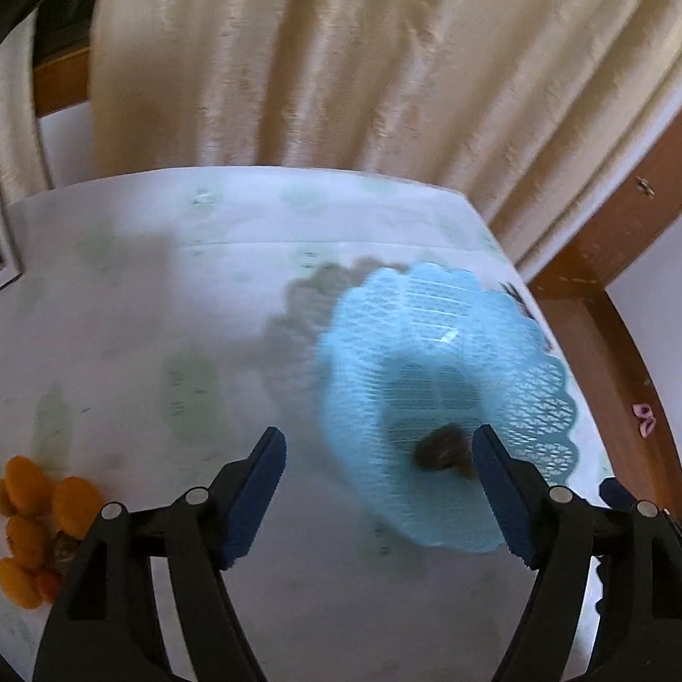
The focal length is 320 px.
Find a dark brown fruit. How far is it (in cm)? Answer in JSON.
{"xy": [443, 446], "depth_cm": 20.2}
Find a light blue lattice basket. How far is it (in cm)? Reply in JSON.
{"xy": [533, 388], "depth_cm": 26.2}
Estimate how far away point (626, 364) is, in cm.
180.5
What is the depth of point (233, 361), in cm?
21.5
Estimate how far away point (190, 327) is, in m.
0.214
